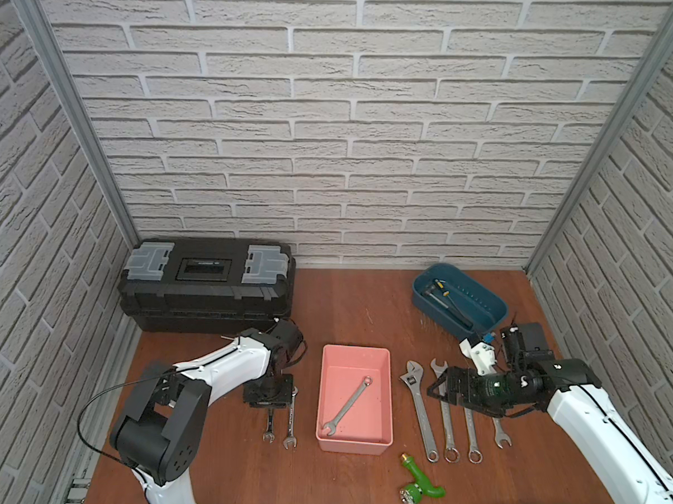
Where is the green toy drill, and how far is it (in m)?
(411, 495), 0.792 m
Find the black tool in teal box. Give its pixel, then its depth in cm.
(437, 288), 117.0 cm
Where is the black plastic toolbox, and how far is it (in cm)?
(252, 285), 96.1 cm
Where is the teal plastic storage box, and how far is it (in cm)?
(470, 312), 114.2 cm
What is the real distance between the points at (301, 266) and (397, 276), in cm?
29.5
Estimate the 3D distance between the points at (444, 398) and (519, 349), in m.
0.152
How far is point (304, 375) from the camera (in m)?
0.997
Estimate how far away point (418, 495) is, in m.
0.798
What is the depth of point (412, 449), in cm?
88.9
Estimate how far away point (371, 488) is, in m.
0.837
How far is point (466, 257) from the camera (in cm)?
125.2
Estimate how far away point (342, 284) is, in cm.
119.7
